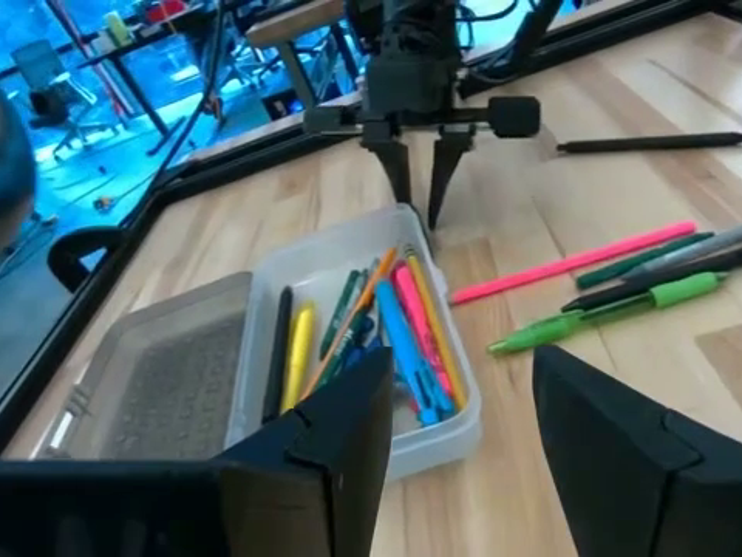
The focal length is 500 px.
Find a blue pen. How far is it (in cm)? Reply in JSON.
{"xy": [411, 364], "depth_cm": 28.9}
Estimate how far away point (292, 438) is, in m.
0.065
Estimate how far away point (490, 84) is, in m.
0.612
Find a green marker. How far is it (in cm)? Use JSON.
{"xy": [614, 269], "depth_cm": 31.2}
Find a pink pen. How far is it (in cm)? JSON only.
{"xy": [405, 285], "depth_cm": 35.4}
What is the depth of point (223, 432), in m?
0.316
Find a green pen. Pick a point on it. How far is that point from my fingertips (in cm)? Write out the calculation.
Where the fingertips would meet: pixel (467, 371), depth ≈ 11.0 cm
Green pen: pixel (546, 331), depth ≈ 29.1 cm
Forward = object depth − fingertip depth = 29.1 − 11.0 = 18.1 cm
Right of the fingertips ≈ 6.3 cm
Down from the fingertips ≈ 0.9 cm
Total distance = √(forward² + right² + down²) = √(18.1² + 6.3² + 0.9²) = 19.2 cm
